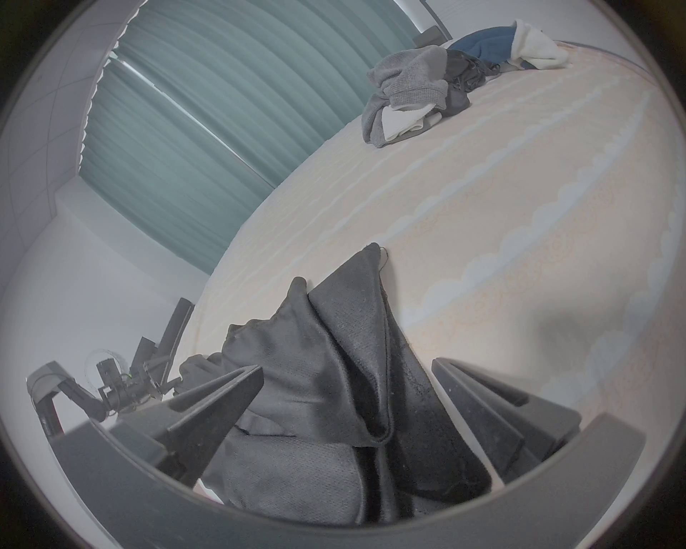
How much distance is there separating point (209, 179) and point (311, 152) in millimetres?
1032

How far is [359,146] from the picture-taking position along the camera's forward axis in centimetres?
40.3

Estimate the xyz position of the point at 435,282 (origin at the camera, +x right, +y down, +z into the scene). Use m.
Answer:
(0.058, 0.005, 0.109)

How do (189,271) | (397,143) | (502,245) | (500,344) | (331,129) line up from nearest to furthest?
(500,344) < (502,245) < (397,143) < (331,129) < (189,271)

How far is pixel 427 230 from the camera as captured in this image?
0.441 feet

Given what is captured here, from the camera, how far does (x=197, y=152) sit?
48.13 inches

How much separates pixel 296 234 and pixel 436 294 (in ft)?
0.865

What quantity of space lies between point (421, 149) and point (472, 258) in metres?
0.187

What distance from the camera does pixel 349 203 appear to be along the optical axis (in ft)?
0.804

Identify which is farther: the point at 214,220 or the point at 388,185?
the point at 214,220

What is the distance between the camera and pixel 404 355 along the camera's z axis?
0.309 ft

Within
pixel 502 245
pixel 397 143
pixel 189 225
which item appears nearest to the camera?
pixel 502 245

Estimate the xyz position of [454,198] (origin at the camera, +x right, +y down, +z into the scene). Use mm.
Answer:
(92, -61, 130)

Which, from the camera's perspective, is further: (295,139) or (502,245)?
(295,139)

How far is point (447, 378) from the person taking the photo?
0.226 ft

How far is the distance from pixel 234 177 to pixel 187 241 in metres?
1.148

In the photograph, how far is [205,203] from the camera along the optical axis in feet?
5.223

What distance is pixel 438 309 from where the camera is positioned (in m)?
0.099

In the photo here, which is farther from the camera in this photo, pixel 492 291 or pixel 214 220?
pixel 214 220

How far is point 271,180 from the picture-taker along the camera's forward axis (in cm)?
150.8

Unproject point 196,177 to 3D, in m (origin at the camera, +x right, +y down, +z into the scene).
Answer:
(-1.427, -0.946, 1.388)

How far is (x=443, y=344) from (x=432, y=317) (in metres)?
0.017
